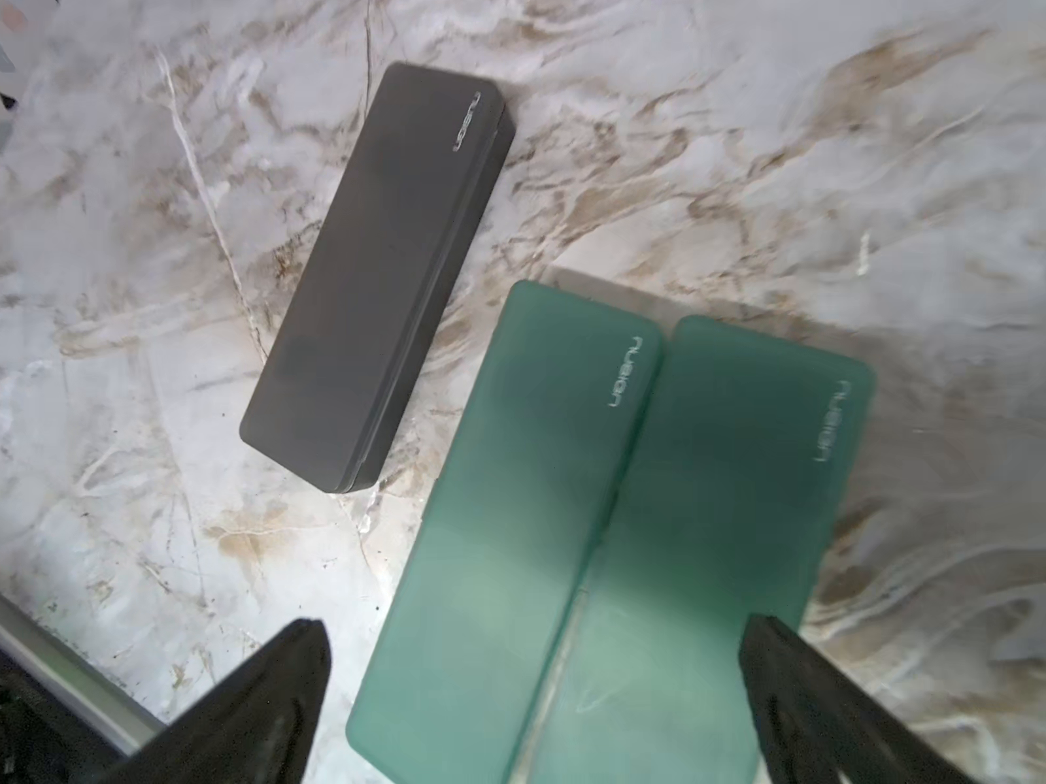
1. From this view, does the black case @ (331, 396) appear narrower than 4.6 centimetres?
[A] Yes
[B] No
B
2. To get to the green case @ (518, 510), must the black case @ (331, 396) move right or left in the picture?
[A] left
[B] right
B
